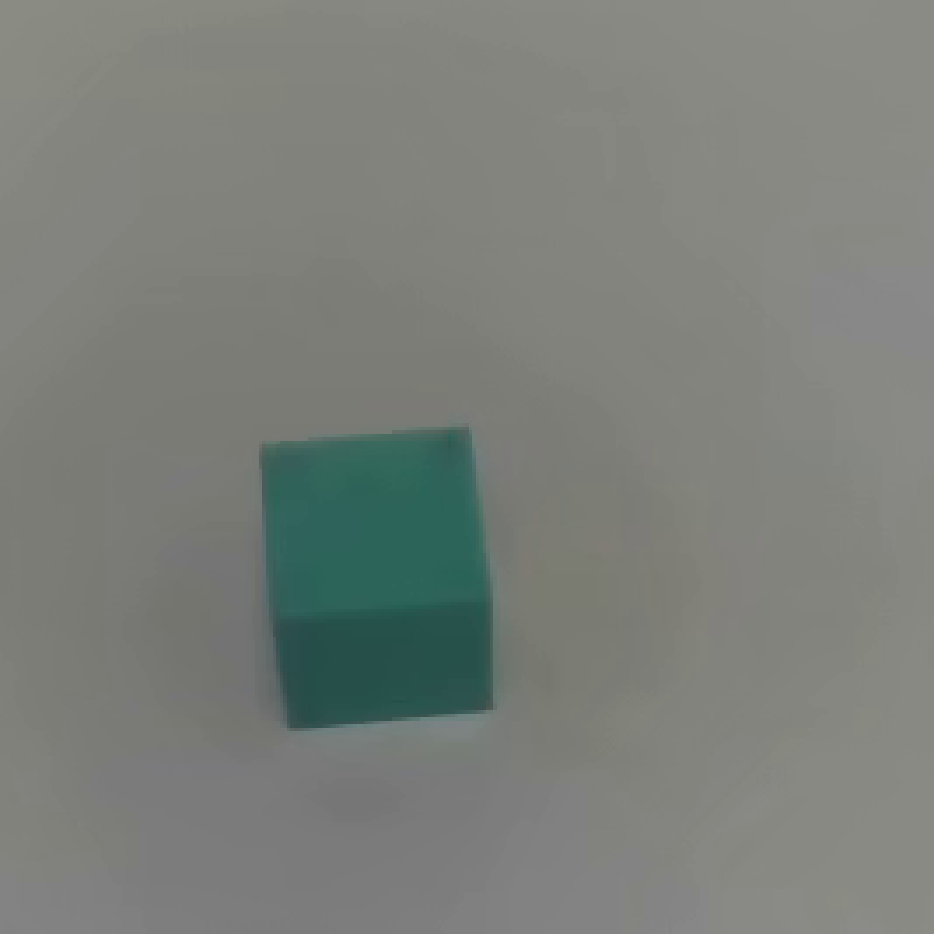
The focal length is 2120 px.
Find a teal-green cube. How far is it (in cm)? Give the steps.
Pixel: (379, 582)
Edge pixels: (365, 434), (390, 720)
Size in the image = sqrt((390 - 365)**2 + (720 - 434)**2) = 287 px
True size ~ 5.5 cm
Depth = focal length * true size / size in the image = 2120 * 5.5 / 287 = 40.6 cm
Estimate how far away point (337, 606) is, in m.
0.38
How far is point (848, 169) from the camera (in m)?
0.48
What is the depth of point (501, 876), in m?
0.39
